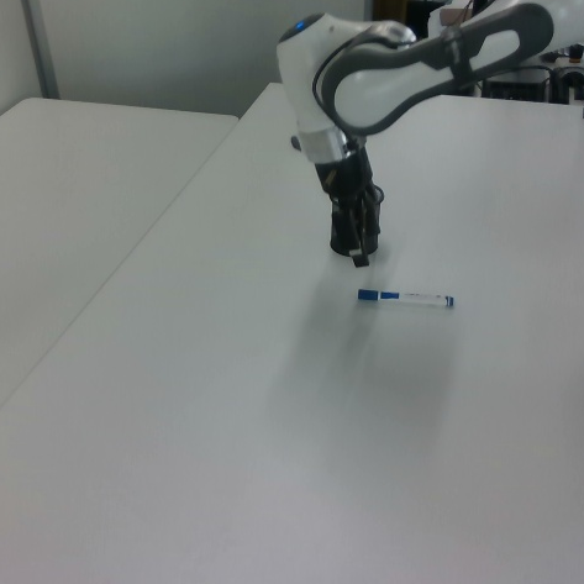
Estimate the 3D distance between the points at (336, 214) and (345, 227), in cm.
2.3
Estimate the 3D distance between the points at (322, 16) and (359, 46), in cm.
9.4
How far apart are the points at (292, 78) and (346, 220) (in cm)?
20.7
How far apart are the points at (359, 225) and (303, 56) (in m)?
0.254
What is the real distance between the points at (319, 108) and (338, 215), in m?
0.151
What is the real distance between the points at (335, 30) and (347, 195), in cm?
22.6
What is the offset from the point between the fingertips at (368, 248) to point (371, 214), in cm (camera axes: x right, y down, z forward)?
0.7, -5.4, 1.4
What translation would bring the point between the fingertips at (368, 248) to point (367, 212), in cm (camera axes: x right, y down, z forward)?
0.1, -5.6, 1.6
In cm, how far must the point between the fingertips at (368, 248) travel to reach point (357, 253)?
6.2
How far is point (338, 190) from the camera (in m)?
1.064
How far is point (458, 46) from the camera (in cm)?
83.4
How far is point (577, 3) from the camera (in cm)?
80.8
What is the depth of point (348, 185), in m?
1.056
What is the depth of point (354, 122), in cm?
90.2
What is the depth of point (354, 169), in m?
1.048
